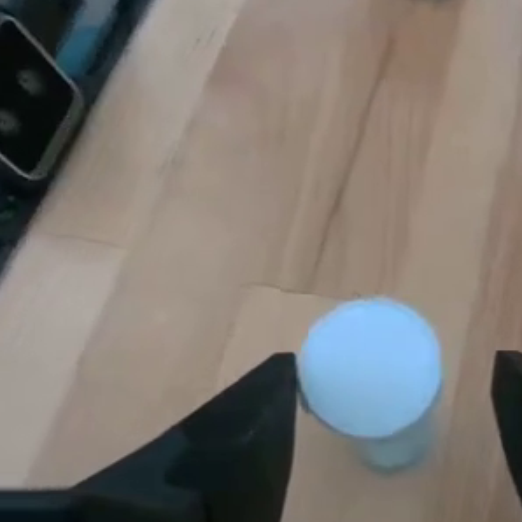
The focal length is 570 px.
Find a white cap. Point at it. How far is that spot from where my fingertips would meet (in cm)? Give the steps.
Where the fingertips would meet: pixel (393, 372), depth ≈ 10.9 cm
White cap: pixel (368, 358), depth ≈ 10.1 cm
Forward = object depth - fingertip depth = 10.1 - 10.9 = -0.8 cm
Right of the fingertips ≈ -0.5 cm
Down from the fingertips ≈ -0.4 cm
Distance = √(forward² + right² + down²) = √((-0.8)² + (-0.5)² + (-0.4)²) = 1.0 cm
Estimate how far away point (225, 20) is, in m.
0.239
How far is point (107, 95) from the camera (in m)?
0.231
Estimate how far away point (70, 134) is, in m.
0.216
